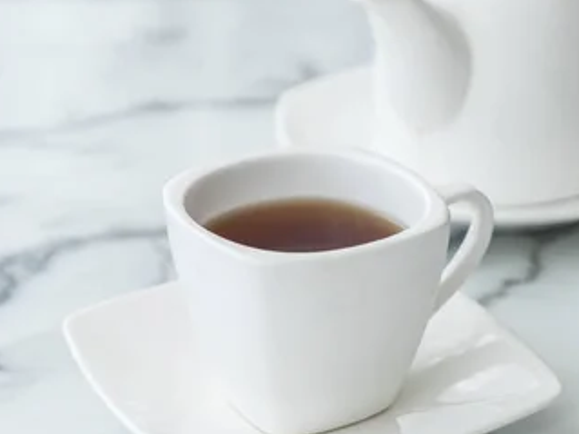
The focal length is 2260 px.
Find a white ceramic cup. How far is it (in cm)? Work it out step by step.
Location: (316, 300)
Opposite edges: (196, 336), (490, 217)
Size in pixels = √((490 - 196)² + (336 - 217)²) = 317 px
Actual size ≈ 9.7 cm
Distance from the camera = focal length × actual size / size in pixels = 2260 × 9.7 / 317 = 69.2 cm
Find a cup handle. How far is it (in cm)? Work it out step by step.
Location: (469, 242)
Opposite edges: (440, 307), (476, 189)
Size in pixels = √((476 - 440)² + (307 - 189)²) = 123 px
Actual size ≈ 4.0 cm
Distance from the camera = focal length × actual size / size in pixels = 2260 × 4.0 / 123 = 73.5 cm
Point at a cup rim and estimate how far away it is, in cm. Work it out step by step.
Location: (256, 255)
Opposite edges: (166, 200), (445, 207)
Size in pixels = √((445 - 166)² + (207 - 200)²) = 279 px
Actual size ≈ 8.7 cm
Distance from the camera = focal length × actual size / size in pixels = 2260 × 8.7 / 279 = 70.5 cm
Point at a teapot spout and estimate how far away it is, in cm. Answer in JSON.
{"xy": [412, 51], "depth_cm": 79.4}
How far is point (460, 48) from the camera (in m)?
0.79
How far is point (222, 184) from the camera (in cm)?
71.7
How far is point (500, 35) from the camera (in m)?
0.79
